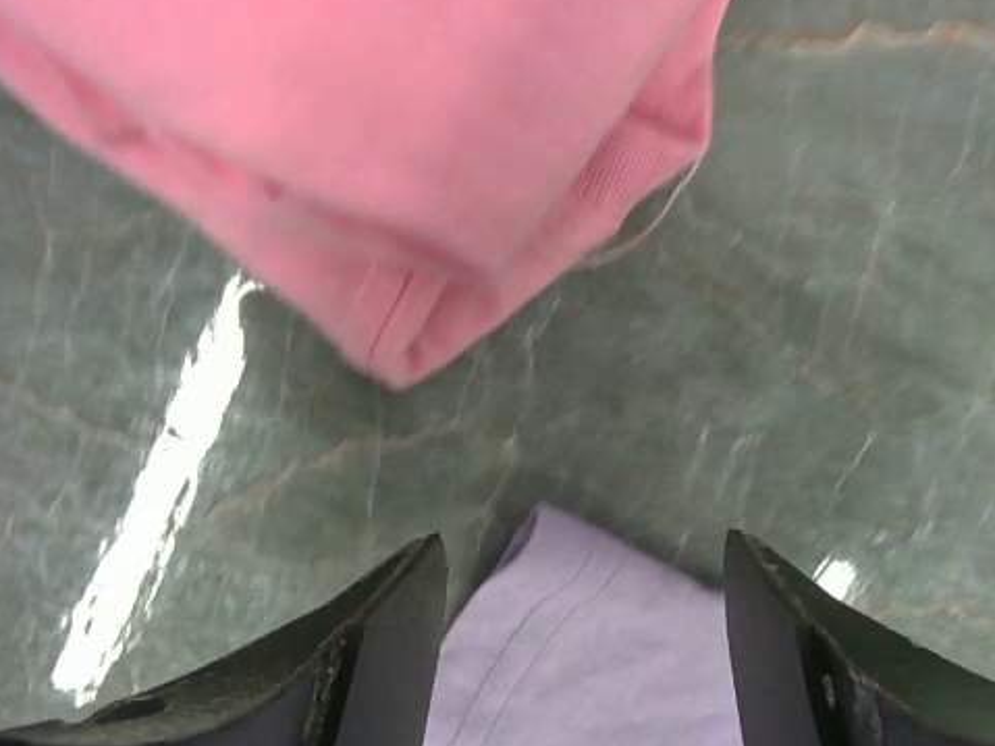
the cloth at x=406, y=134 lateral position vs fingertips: 23 millimeters left
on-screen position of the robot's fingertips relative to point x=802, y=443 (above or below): below
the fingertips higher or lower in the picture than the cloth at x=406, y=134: lower
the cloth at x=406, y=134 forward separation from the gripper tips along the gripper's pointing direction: 23 millimeters
